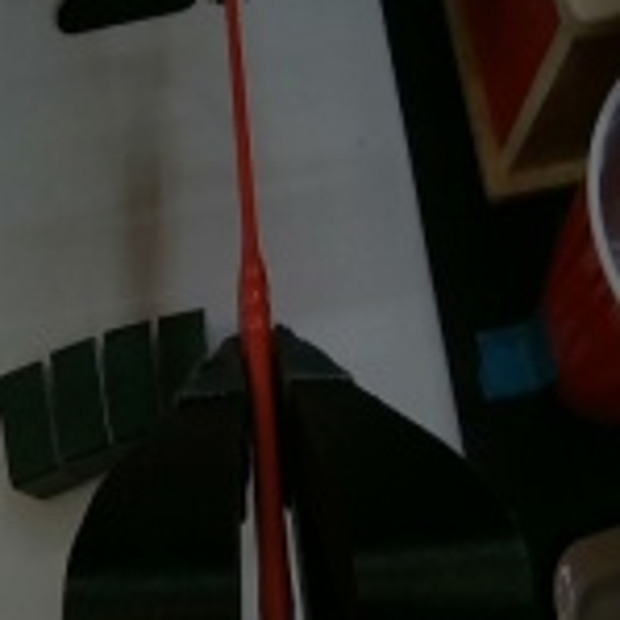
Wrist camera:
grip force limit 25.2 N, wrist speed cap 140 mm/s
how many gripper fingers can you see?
Two
How far from the point at <197, 218> is the point at <397, 122>, in mm? Just the number.
107
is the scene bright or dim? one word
Dim
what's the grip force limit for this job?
The grip force limit is 25.2 N.
What is the distance between the point at <459, 397> and the point at <135, 10>, measured point to point, in mm? Just the number.
229
Does the point at <176, 463> appear closer to the camera than the board @ <93, 193> in this picture?
Yes
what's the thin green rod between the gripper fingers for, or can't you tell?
Can't tell, and the rod is red, not green
Distance from the point at <176, 463> to the board @ <93, 193>, in mm? Just the number.
261
